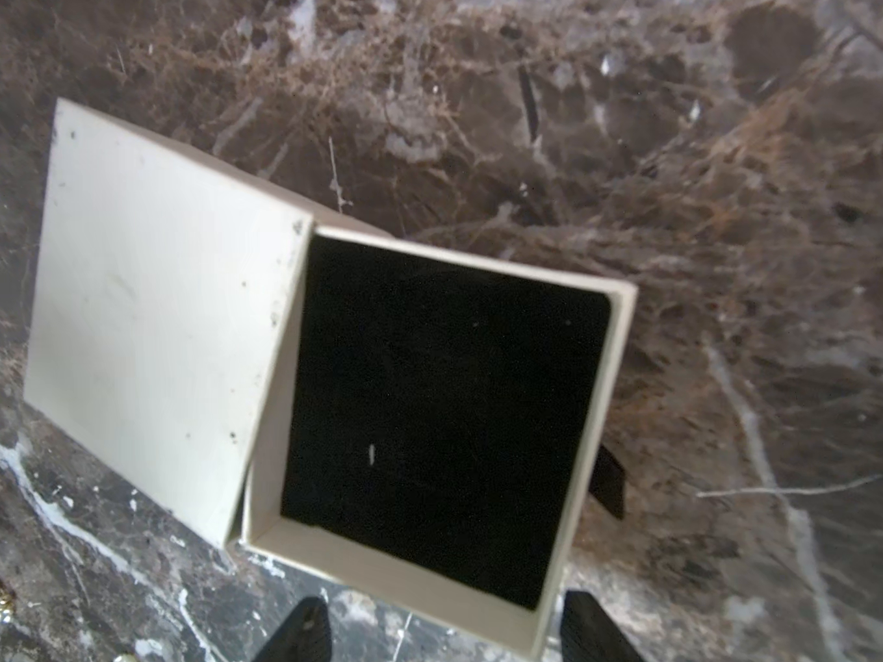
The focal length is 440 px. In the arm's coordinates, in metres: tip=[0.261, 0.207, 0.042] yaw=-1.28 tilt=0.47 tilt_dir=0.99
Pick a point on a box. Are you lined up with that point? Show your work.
Box: pixel (284, 370)
Spot straight below the gripper: (483, 546)
Offset right in the image ≈ -0.039 m
Offset up in the image ≈ 0.050 m
Image right, in the arm's axes = (cos(yaw), sin(yaw)) = (cos(-1.28), sin(-1.28)) = (0.287, -0.958)
Image up, in the arm's axes = (-sin(yaw), cos(yaw)) = (0.958, 0.287)
Move = offset right × image right + offset up × image up = -0.039 × (0.287, -0.958) + 0.050 × (0.958, 0.287) = (0.037, 0.052) m
Target = tip + move = (0.261, 0.207) + (0.037, 0.052) = (0.298, 0.259) m
Distance to move = √(0.037² + 0.052²) = 0.064 m
Lined up (within 0.02 m)? 0.064 ≥ 0.02, so no
